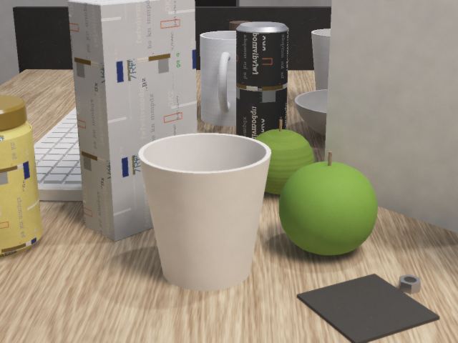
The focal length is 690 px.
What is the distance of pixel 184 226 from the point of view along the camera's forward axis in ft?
1.43

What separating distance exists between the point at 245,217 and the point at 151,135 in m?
0.12

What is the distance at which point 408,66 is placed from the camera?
1.773 ft

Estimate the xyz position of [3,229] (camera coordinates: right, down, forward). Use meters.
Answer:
(-0.159, 0.041, 0.490)

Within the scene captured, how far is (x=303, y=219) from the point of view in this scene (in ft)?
1.56

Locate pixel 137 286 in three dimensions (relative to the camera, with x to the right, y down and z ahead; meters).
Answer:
(-0.061, 0.077, 0.461)

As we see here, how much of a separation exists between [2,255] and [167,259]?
0.13 metres

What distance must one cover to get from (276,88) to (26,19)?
622mm

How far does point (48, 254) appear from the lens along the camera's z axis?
508 millimetres

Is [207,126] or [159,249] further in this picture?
[207,126]

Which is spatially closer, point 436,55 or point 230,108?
point 436,55

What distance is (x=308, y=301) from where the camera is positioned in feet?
1.44

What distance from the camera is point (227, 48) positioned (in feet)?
2.65

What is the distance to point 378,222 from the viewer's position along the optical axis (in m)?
0.56

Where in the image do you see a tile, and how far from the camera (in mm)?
(367, 309), 429 mm

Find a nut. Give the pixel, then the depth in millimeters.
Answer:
[409, 284], 450 millimeters

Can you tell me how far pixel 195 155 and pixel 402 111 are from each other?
0.579 ft

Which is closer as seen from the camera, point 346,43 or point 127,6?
point 127,6

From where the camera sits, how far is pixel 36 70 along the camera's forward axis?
1175 millimetres
